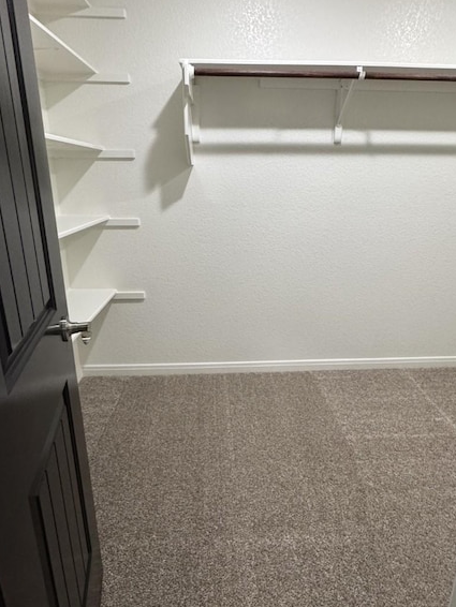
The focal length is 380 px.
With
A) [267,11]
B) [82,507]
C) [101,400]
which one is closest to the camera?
[82,507]

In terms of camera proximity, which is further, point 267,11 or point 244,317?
point 244,317

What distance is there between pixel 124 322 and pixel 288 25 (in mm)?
2043

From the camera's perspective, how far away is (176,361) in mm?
2651

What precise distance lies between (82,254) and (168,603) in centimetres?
184

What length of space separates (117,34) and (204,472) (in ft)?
7.69

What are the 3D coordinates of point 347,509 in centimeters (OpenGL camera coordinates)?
(51, -87, -162)

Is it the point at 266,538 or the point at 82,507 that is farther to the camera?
the point at 266,538

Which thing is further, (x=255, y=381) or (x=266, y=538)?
(x=255, y=381)

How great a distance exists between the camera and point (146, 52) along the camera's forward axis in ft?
6.69

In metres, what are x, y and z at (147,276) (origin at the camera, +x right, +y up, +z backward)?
(-0.52, 0.19, -2.46)

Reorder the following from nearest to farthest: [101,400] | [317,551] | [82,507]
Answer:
[82,507]
[317,551]
[101,400]

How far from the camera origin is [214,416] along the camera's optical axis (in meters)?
2.22

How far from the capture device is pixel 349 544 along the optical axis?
1473 millimetres

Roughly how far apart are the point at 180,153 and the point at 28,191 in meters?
1.55

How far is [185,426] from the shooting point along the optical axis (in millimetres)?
2143

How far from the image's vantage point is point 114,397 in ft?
7.93

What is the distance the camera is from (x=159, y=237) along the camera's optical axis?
238 centimetres

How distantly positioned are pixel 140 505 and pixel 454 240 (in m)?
2.39

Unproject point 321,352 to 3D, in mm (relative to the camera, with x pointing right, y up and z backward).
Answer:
(672, -338, -2666)

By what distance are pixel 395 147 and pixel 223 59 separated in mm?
1145

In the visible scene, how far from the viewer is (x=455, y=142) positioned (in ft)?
7.22

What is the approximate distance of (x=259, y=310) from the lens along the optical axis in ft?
8.39
